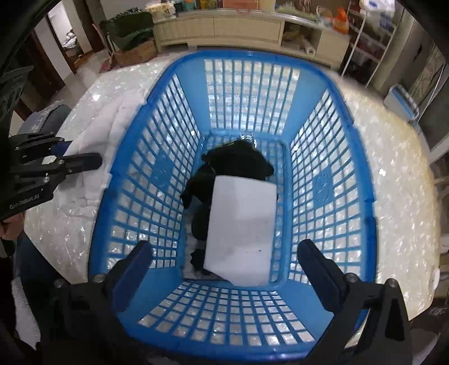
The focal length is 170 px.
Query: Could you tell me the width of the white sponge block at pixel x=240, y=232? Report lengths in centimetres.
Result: About 5.5 centimetres.
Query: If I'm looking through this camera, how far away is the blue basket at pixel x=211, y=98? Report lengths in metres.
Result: About 0.205 metres.
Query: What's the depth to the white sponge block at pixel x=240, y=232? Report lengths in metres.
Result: About 0.139 metres.
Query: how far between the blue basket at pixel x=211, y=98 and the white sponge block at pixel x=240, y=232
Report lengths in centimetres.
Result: About 17.4 centimetres.
